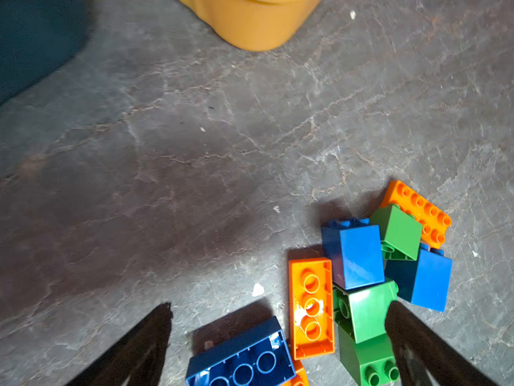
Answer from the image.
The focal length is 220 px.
Q: To slide the green brick near (364, 310) away from the blue oblong brick near (242, 361), which way do I push it, right or left, from the camera's view?
A: Right
Q: In a Ken Burns effect going from the blue oblong brick near (242, 361) to the green brick near (364, 310), does the view drift left or right?
A: Right
